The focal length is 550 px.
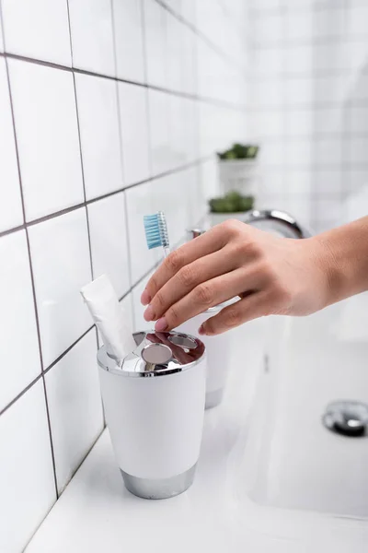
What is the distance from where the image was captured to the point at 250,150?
117 centimetres

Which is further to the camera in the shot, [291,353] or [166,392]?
[291,353]

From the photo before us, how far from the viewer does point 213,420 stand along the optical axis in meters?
0.58

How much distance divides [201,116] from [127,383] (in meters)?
0.74

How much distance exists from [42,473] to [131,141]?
0.37 meters

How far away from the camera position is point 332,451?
684mm

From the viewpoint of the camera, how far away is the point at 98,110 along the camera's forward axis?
52 centimetres

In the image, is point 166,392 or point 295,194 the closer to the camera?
point 166,392

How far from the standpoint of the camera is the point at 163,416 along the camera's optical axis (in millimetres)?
400

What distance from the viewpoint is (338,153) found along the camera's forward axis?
1.64 meters

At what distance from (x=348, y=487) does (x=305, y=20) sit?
54.4 inches

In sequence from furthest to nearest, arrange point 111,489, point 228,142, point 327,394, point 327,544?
point 228,142
point 327,394
point 111,489
point 327,544

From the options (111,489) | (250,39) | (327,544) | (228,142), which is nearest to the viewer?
(327,544)

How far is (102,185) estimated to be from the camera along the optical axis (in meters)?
0.54

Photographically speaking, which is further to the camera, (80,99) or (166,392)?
(80,99)

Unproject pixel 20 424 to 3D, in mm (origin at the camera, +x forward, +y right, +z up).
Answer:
(390, -116, -105)

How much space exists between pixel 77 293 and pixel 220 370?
7.4 inches

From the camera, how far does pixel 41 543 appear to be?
403 mm

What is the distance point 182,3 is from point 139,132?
321 millimetres

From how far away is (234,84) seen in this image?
138 cm

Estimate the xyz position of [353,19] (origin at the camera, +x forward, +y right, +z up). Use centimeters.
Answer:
(155, 48, 72)

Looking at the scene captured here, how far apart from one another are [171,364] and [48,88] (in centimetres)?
23

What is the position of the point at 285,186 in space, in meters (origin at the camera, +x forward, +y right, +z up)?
(1.68, 0.31, 0.27)
